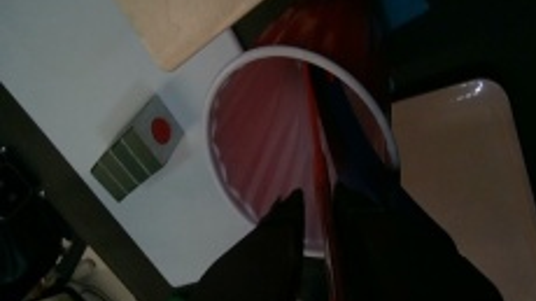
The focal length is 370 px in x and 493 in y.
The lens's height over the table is 22.8 cm.
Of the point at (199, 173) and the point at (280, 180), the point at (199, 173) is lower.
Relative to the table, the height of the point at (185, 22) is 10.2 cm.
